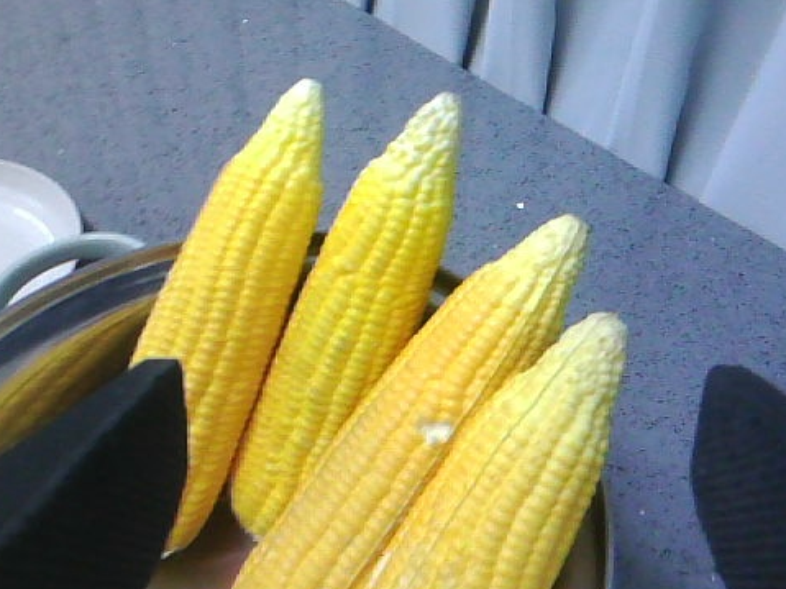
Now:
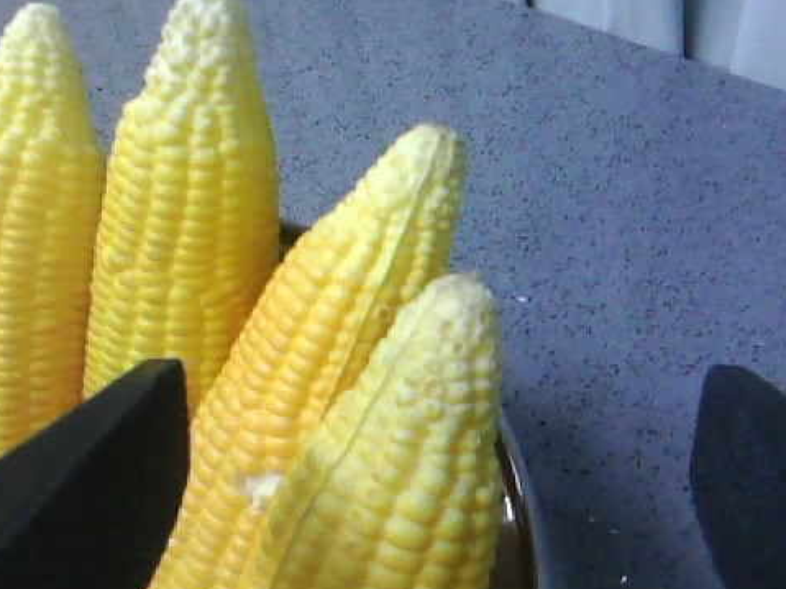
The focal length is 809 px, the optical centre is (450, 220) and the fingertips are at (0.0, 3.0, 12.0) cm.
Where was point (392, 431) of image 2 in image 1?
[564, 397]
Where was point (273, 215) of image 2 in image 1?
[439, 254]
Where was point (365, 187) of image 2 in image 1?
[525, 248]
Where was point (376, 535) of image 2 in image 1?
[548, 454]
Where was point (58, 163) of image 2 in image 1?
[305, 191]
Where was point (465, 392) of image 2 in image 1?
[607, 381]
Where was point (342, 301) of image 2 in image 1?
[507, 318]
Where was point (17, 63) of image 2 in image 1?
[295, 119]
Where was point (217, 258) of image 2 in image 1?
[410, 277]
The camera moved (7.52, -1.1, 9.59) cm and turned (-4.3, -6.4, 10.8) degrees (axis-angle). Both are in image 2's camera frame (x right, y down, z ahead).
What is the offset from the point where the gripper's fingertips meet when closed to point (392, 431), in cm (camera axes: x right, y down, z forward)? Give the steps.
In image 1: (564, 397)
Lens distortion: small
With the camera's turn undone = (564, 397) rotated by (4.3, 6.4, -10.8) degrees = (682, 305)
Disparity in x = 682 - 392 = 290 px
Pixels from centre = 682 - 450 = 232 px
Depth = (focal length * move right - pixels from centre * move ahead) / disparity = (809 * 7.52 - 232 * 9.59) / 290 = (6083.68 - 2224.88) / 290 = 3858.8 / 290 = 13.3 cm
Right of the camera = (x - centre x) * depth / focal length = (392 - 450) * 13.3 / 809 = -1.0 cm
Down from the camera = (y - centre y) * depth / focal length = (431 - 220) * 13.3 / 809 = 3.5 cm
Offset = (right, down, depth) - fingertips = (-1.0, 3.5, 13.3) - (0.0, 3.0, 12.0) = (-1.0, 0.5, 1.3) cm
Between the fingers? maybe
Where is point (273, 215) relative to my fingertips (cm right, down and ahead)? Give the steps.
In image 1: (439, 254)
Lens distortion: small
With the camera's turn undone = (439, 254) rotated by (4.3, 6.4, -10.8) degrees = (530, 187)
Disparity in x = 530 - 273 = 257 px
Pixels from centre = 530 - 450 = 80 px
Depth = (focal length * move right - pixels from centre * move ahead) / disparity = (809 * 7.52 - 80 * 9.59) / 257 = (6083.68 - 767.2) / 257 = 5316.48 / 257 = 20.7 cm
Right of the camera = (x - centre x) * depth / focal length = (273 - 450) * 20.7 / 809 = -4.5 cm
Down from the camera = (y - centre y) * depth / focal length = (215 - 220) * 20.7 / 809 = -0.1 cm
Offset = (right, down, depth) - fingertips = (-4.5, -0.1, 20.7) - (0.0, 3.0, 12.0) = (-4.5, -3.1, 8.7) cm
Between the fingers? no
